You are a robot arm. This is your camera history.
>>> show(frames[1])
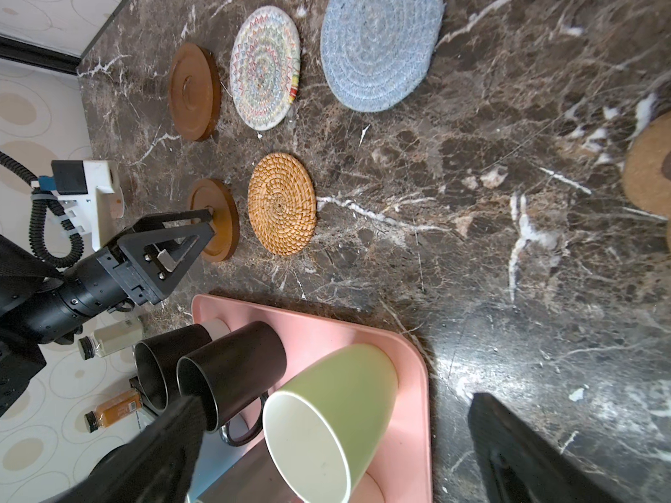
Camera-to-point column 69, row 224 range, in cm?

~29.0 centimeters.

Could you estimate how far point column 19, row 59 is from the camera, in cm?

~57.7 centimeters.

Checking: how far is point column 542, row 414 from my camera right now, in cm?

~20.3 centimeters.

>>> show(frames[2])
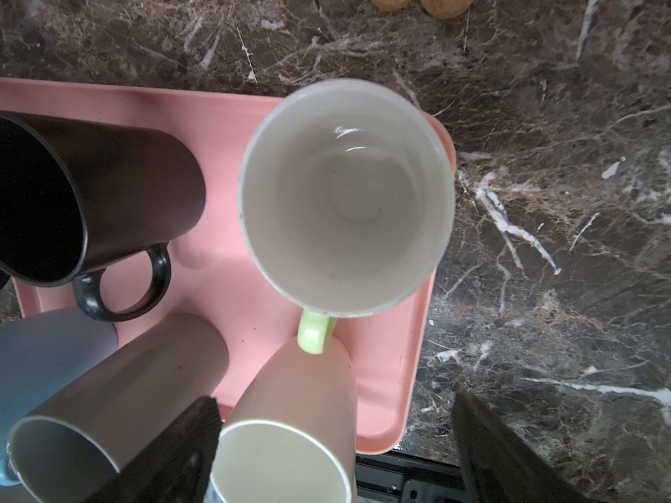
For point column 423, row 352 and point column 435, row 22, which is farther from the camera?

Point column 423, row 352.

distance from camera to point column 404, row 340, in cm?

~23.0 centimeters.

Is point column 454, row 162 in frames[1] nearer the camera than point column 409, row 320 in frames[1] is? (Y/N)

Y.

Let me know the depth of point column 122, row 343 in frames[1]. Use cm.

~60.4 centimeters.

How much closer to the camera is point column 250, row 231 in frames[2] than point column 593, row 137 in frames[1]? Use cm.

4.9 centimeters.

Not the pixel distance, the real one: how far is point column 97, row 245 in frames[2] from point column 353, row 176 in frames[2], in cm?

~14.9 centimeters.

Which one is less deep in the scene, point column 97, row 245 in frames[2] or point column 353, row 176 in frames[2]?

Point column 97, row 245 in frames[2].

